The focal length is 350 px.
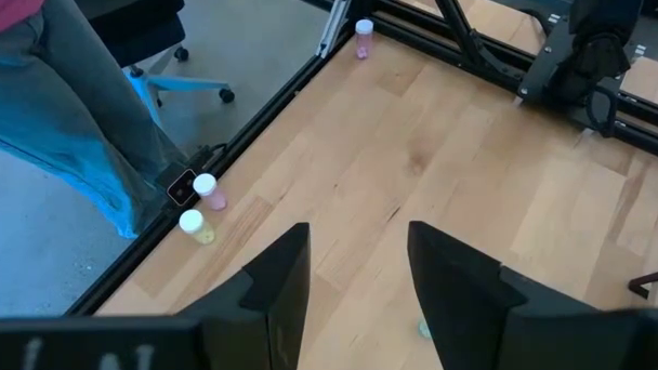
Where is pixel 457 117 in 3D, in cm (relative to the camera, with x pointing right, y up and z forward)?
(19.8, 10.5, 53.6)

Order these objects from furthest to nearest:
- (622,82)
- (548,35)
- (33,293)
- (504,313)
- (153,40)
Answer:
(33,293) > (153,40) > (548,35) > (622,82) > (504,313)

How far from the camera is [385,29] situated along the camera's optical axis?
615mm

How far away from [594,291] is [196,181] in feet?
1.634

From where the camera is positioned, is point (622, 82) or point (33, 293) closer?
point (622, 82)

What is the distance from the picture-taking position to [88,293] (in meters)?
0.429

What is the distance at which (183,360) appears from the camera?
0.114ft

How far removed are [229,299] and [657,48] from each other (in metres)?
2.322

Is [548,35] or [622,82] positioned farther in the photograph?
[548,35]

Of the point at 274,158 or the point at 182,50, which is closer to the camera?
the point at 274,158

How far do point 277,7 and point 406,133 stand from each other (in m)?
1.707

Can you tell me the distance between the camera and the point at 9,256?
135.5 cm

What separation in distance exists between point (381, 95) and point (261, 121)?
0.196 m

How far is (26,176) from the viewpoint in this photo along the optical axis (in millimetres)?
1513

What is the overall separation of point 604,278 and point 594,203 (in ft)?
0.332

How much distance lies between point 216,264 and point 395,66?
42.1 centimetres

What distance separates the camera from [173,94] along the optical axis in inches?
65.00

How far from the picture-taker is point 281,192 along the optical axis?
48.9 centimetres

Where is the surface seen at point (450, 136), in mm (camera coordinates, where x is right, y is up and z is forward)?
(182, 72, 520)

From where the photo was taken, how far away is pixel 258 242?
45.7cm

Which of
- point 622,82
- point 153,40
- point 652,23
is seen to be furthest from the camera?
point 652,23

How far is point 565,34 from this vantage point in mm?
565

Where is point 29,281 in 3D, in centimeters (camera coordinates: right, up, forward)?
(-112.6, -36.5, 130.7)
